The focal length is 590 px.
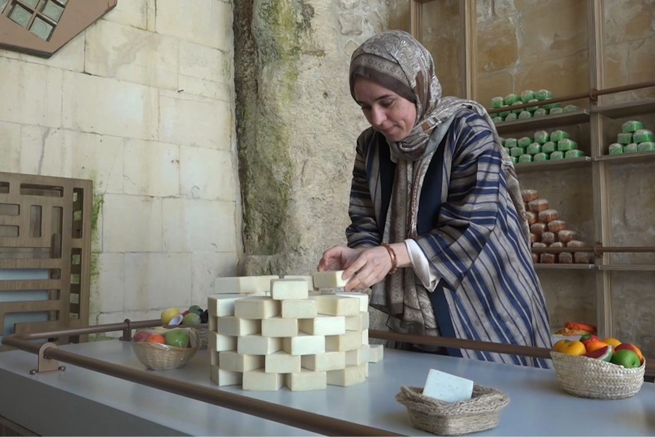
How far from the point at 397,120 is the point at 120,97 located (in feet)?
6.46

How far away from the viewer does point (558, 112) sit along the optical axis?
12.3 feet

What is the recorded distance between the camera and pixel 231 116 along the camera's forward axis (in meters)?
3.60

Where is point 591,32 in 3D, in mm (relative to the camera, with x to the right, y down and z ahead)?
(1643, -1159, 3660)

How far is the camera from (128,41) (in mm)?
3115

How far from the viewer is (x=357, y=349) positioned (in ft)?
3.65

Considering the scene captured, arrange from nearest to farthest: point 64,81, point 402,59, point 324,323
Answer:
point 324,323
point 402,59
point 64,81

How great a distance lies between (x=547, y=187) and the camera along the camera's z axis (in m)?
4.02

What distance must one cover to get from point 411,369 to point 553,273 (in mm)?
2991

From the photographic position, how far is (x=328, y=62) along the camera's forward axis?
3566 millimetres

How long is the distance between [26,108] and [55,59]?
29 cm

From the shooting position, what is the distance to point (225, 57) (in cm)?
359

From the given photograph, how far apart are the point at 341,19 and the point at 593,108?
68.8 inches

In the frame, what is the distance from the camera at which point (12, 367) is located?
4.70 feet

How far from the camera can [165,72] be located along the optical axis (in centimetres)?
327

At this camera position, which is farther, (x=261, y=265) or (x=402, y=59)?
(x=261, y=265)

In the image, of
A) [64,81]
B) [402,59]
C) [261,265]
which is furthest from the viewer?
[261,265]

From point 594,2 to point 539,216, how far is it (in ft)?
4.49

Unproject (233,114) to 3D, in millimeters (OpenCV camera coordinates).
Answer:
(-579, -640, 3605)

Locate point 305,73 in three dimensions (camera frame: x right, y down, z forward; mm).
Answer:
(-128, -860, 3482)

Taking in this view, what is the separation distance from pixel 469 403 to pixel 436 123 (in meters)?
0.97

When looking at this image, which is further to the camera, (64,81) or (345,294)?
(64,81)

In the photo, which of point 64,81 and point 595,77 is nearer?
point 64,81
